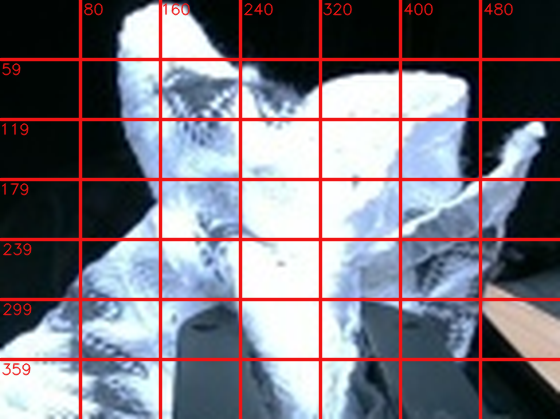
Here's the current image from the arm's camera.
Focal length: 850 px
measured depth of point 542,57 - 1.5 m.
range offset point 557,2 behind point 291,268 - 1.4 m.
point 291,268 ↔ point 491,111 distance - 1.6 m.
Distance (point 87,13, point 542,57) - 0.8 m.
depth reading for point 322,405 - 0.1 m.
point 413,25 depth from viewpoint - 1.6 m.
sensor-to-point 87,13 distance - 1.2 m.
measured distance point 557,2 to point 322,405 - 1.5 m.
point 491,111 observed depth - 1.6 m.
